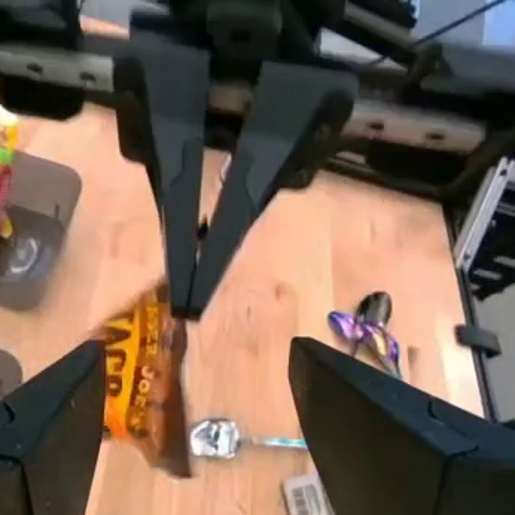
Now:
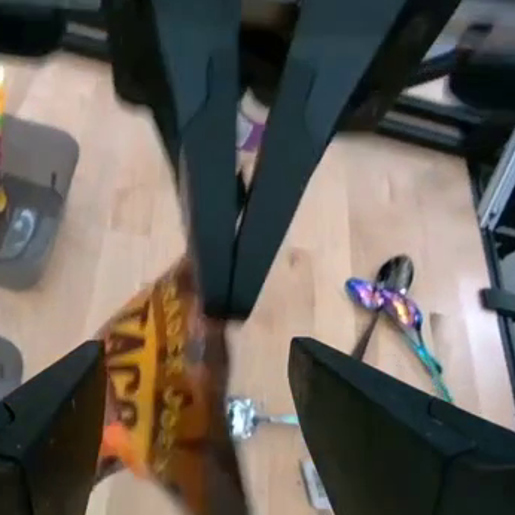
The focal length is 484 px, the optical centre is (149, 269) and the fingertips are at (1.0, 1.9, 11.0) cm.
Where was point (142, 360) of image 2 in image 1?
[128, 345]
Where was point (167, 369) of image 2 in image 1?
[145, 353]
